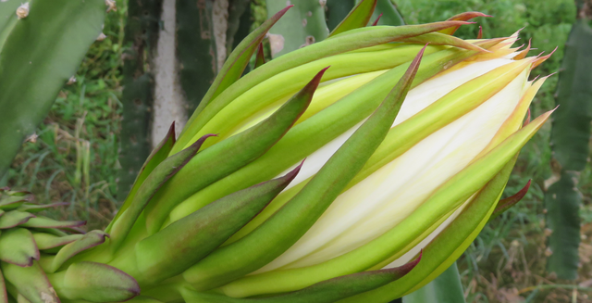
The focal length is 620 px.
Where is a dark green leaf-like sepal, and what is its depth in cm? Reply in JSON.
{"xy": [303, 200], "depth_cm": 19.5}
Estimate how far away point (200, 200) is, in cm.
21.2
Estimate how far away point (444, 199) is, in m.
0.199
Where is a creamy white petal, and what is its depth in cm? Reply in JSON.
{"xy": [403, 172], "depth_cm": 20.6}
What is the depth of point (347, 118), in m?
0.203
